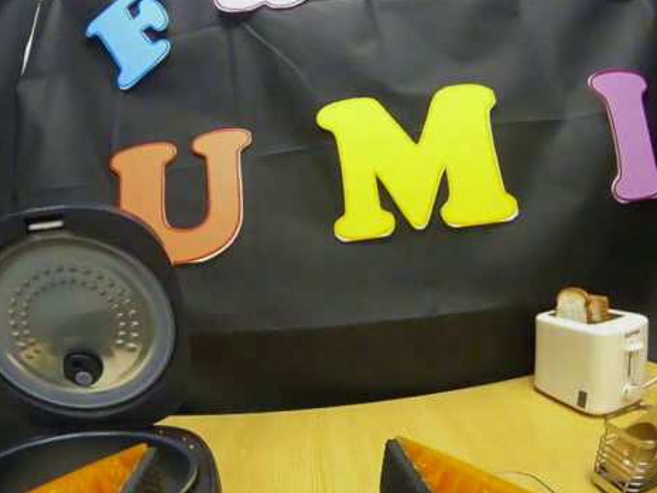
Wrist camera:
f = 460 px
Please report the distance between the lens and the wooden table near (294, 455).

56.8 centimeters

How much further away from here is the spot at (571, 206) than the white toaster near (589, 356)?

17.4 centimeters

Does the spot at (103, 269) lie farther from the camera than the spot at (164, 51)? Write 1 for yes and 0 for no.

0

Is the spot at (599, 396) located more distant from the camera compared to the spot at (307, 351)? Write 1 for yes and 0 for no.

0

For this image, determine the depth of the spot at (392, 106).

75.6 centimeters

Estimate depth: the spot at (462, 247).

74.4 centimeters

